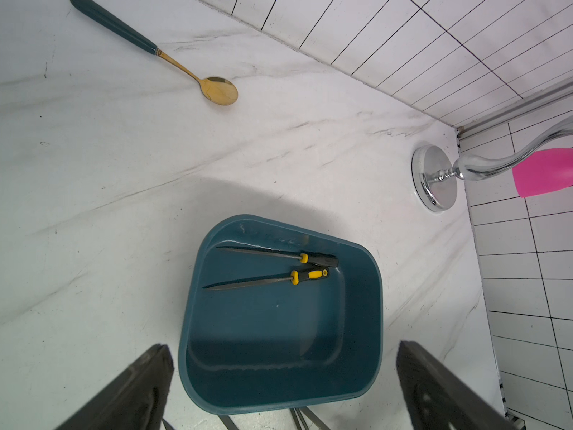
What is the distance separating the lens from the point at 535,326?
600mm

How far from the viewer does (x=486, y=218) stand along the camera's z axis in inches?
27.08

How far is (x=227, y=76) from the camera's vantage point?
0.338 metres

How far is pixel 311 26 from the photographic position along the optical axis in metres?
0.408

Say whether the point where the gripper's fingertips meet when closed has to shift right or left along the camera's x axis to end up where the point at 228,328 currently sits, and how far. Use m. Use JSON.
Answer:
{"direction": "left", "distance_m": 0.064}

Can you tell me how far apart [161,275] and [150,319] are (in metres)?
0.040

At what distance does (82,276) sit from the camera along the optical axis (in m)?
0.214

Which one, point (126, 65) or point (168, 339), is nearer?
point (168, 339)

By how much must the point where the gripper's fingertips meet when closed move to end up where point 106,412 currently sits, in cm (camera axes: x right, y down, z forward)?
(-3.9, -0.7, -3.9)

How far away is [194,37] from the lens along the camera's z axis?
1.056 feet

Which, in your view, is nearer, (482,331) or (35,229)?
(35,229)

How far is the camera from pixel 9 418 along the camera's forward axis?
0.577ft

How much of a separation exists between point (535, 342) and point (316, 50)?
0.800 meters

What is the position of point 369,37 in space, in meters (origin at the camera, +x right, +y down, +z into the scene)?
(0.147, -0.296, 0.438)

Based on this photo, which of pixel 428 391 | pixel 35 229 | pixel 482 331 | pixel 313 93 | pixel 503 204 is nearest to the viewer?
pixel 428 391

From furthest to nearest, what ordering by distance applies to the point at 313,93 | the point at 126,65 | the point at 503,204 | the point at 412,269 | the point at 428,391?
the point at 503,204, the point at 412,269, the point at 313,93, the point at 126,65, the point at 428,391

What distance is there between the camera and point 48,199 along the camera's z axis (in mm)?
210

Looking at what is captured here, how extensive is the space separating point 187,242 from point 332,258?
20.0cm

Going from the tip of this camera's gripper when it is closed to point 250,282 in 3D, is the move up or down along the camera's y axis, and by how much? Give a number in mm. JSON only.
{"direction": "down", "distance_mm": 27}

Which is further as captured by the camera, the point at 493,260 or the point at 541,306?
the point at 493,260

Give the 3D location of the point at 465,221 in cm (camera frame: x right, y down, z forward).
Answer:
(46.3, 1.6, 64.7)

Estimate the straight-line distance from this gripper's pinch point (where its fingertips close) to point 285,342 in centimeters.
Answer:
23.9

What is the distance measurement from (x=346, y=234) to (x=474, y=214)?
1.733 ft

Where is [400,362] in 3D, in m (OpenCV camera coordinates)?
(0.045, 0.055, 0.098)

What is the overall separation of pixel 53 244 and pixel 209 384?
18.8cm

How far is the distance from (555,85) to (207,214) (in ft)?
2.688

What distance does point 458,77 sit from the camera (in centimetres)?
54.1
